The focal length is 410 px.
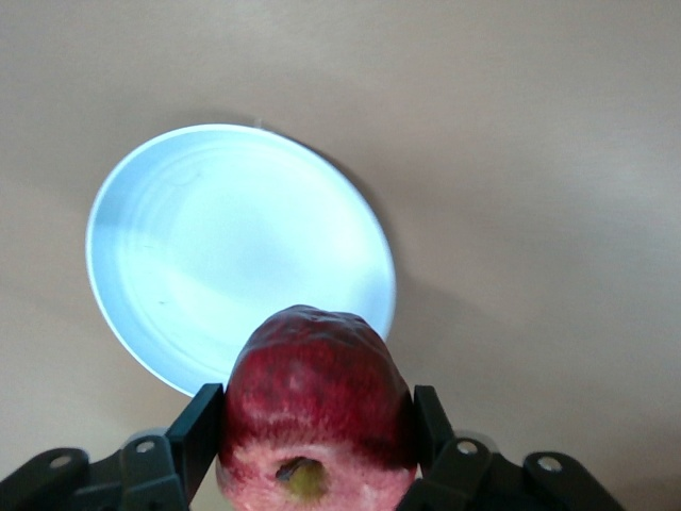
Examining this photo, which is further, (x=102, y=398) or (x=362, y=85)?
(x=102, y=398)

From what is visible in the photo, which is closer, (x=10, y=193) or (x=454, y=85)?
(x=454, y=85)

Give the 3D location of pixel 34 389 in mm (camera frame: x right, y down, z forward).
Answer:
(-262, 109, 346)

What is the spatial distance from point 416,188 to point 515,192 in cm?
5.7

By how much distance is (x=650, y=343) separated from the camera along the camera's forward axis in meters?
0.266

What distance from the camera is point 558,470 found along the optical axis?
99 mm

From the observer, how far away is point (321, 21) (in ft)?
0.716

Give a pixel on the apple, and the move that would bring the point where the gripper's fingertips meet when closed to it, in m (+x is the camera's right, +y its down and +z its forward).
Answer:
(316,411), offset (0.003, -0.019, -0.046)

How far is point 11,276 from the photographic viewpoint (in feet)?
0.999

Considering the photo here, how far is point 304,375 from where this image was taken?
4.84 inches

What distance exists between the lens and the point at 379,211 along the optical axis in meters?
0.253

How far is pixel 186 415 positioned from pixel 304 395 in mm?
40

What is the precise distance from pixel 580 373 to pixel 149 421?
337 millimetres

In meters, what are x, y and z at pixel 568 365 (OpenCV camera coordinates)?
(0.153, 0.072, 0.279)

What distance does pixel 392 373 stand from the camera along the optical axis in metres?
0.138

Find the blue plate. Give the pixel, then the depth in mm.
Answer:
(223, 244), 268 mm

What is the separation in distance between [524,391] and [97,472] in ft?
0.882

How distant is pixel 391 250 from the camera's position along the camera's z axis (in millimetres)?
262

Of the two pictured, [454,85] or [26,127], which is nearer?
[454,85]
